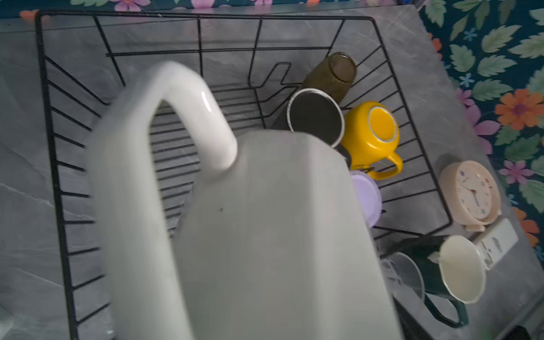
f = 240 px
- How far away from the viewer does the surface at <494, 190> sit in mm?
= 502
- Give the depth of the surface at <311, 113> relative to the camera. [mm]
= 300
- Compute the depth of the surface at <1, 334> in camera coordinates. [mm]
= 254
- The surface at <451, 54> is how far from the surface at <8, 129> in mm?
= 920
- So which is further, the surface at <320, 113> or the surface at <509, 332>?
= surface at <509, 332>
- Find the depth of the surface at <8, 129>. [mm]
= 308
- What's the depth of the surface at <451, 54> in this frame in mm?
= 640
